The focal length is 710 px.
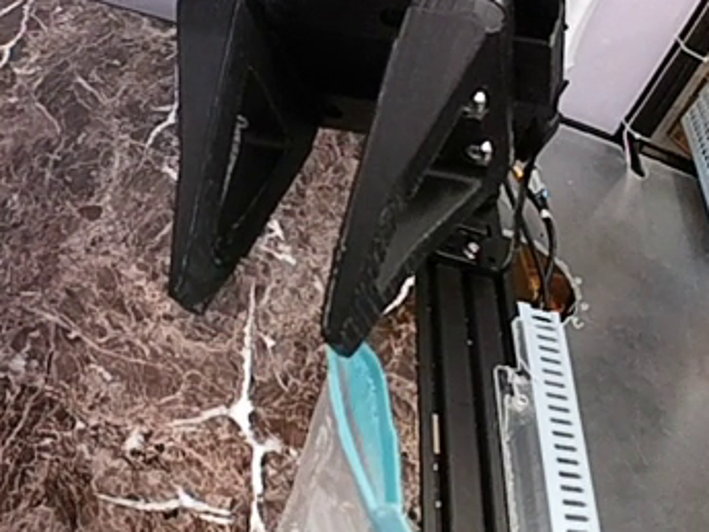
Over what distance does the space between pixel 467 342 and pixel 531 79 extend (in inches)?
13.22

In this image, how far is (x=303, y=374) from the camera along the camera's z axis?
1.437 feet

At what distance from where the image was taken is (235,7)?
16.1cm

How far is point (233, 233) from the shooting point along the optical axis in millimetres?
179

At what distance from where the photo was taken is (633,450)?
18.90 inches

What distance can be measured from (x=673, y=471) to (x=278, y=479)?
297mm

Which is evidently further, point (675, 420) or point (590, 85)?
point (590, 85)

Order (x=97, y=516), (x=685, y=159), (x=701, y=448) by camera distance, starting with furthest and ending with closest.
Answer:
1. (x=685, y=159)
2. (x=701, y=448)
3. (x=97, y=516)

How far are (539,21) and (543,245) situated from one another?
461 mm

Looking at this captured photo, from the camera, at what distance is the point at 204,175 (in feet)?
0.526

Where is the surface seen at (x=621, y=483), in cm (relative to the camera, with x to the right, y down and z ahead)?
(18.5, 15.4, 45.4)

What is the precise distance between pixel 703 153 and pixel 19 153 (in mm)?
759

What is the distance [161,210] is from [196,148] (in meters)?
0.342

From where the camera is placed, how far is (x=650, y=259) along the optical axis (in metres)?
0.663

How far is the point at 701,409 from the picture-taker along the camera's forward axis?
0.536 m

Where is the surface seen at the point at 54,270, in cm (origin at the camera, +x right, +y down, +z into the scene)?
(-19.0, 0.4, 42.0)

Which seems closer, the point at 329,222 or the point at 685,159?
the point at 329,222

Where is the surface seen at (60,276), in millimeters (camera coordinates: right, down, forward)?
(-185, 8, 419)

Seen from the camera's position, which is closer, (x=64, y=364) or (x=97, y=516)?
(x=97, y=516)

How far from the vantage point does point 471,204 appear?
18.4 centimetres

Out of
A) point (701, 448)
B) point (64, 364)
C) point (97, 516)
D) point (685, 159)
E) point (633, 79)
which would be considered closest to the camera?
point (97, 516)

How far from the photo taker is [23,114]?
504mm

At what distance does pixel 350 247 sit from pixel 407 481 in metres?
0.292
